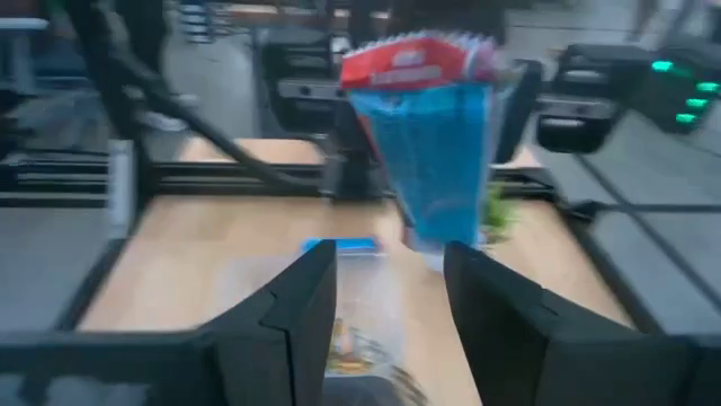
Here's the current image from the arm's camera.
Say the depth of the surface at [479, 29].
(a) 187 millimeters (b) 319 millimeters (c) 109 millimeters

(a) 187 millimeters

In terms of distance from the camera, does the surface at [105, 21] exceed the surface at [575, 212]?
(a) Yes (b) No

(b) No

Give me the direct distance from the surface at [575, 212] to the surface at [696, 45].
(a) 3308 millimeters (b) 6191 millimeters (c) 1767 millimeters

(a) 3308 millimeters

